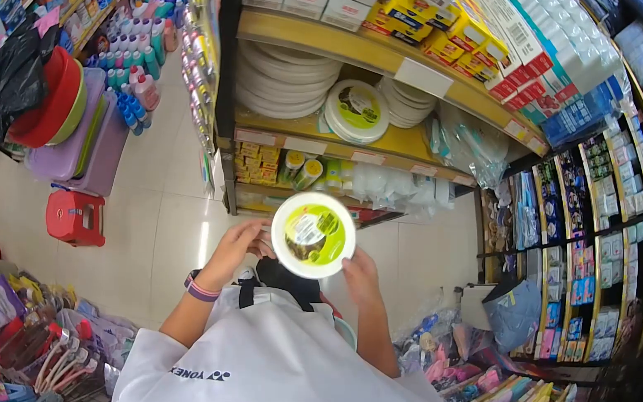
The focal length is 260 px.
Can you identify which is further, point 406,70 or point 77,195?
point 77,195

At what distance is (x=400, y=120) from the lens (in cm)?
60.5

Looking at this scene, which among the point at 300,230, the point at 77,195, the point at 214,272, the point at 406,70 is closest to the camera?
the point at 406,70

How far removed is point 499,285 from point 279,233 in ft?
5.30

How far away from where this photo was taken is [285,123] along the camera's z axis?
516 mm

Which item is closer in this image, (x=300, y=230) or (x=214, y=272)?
(x=214, y=272)

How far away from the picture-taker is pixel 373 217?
1.37m

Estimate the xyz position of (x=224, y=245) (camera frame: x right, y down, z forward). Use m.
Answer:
(-0.152, 0.072, 0.380)

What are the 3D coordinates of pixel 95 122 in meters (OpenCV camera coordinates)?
(-1.150, -0.385, 0.865)

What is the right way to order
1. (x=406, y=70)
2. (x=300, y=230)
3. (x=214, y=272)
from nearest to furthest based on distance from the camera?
(x=406, y=70) → (x=214, y=272) → (x=300, y=230)

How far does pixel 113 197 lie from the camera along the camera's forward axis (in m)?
1.20

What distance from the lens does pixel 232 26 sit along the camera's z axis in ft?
0.76

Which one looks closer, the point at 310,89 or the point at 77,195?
the point at 310,89

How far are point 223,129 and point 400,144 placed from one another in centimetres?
43.4

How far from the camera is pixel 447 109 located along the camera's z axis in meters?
0.52

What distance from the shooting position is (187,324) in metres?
0.34

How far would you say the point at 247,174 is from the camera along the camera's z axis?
32.51 inches

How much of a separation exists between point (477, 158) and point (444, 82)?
0.25 meters

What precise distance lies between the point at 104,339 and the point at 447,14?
66.80 inches

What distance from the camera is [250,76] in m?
0.41

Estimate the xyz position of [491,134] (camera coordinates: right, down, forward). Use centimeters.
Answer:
(44.6, -16.2, 53.8)

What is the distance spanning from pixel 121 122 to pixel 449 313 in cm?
268.6

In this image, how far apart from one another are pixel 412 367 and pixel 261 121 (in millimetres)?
1613
